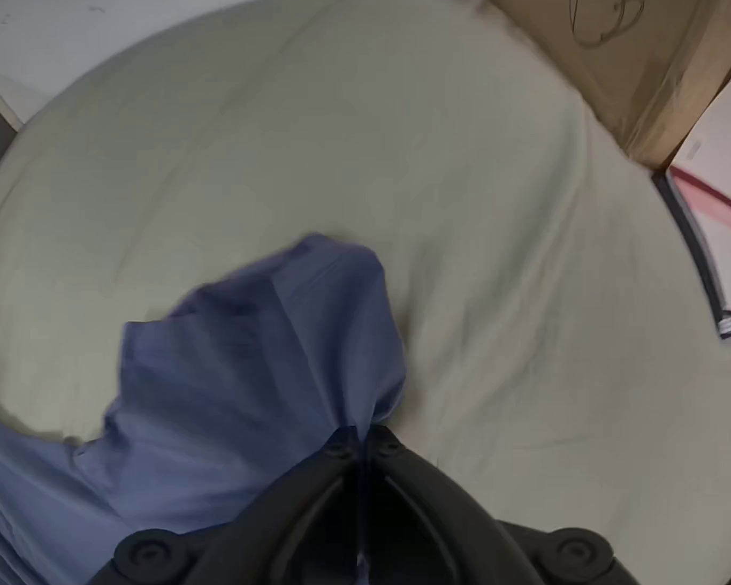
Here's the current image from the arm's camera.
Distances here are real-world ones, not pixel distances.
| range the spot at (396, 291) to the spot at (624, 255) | 16.3 centimeters |
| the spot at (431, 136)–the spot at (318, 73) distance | 14.0 centimeters |
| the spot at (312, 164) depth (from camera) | 18.6 centimeters |
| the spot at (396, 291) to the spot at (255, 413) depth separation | 2.2 centimeters |
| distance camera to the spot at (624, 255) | 15.7 centimeters |
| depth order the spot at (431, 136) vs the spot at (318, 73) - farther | the spot at (318, 73) |
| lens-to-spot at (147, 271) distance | 16.0 centimeters |
